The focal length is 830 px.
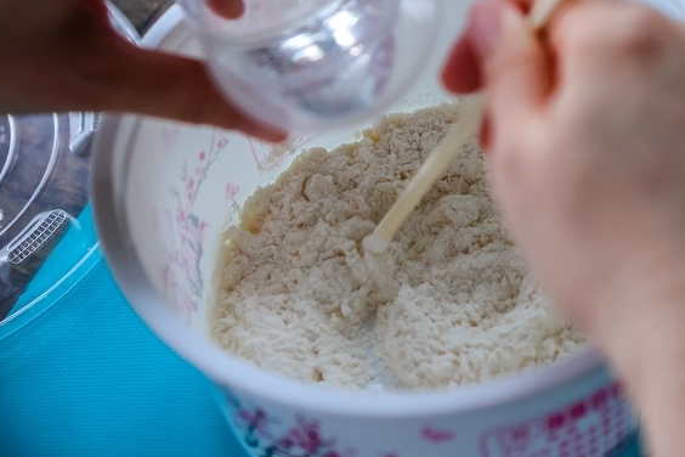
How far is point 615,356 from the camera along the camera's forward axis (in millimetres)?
335

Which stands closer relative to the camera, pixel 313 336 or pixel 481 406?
pixel 481 406

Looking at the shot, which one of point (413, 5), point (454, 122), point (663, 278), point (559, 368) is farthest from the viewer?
point (454, 122)

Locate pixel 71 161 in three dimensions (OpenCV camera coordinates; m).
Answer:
(-0.25, -0.06, 0.79)

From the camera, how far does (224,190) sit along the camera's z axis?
2.23ft

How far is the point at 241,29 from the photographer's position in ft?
1.76

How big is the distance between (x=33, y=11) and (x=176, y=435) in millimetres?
334

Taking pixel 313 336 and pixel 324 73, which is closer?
pixel 324 73

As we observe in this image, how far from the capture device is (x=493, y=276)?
0.62 metres

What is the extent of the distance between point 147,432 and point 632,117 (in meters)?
0.47

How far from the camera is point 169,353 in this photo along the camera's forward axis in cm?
69

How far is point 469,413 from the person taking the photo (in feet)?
1.28

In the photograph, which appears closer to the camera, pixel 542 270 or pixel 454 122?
pixel 542 270

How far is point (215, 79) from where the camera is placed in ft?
1.64

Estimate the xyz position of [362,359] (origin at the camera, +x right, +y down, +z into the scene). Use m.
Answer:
(0.02, 0.10, 0.61)

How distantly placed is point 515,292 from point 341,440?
22 cm

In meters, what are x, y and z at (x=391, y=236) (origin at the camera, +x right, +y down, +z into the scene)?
(0.04, 0.01, 0.61)

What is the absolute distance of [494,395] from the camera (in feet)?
1.26

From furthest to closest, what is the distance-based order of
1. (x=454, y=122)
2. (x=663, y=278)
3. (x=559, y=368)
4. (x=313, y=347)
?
(x=454, y=122) → (x=313, y=347) → (x=559, y=368) → (x=663, y=278)

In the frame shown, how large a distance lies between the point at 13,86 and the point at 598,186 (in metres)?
0.35

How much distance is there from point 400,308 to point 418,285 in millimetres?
31

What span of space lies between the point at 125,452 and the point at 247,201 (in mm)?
221

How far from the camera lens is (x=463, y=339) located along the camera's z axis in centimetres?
58
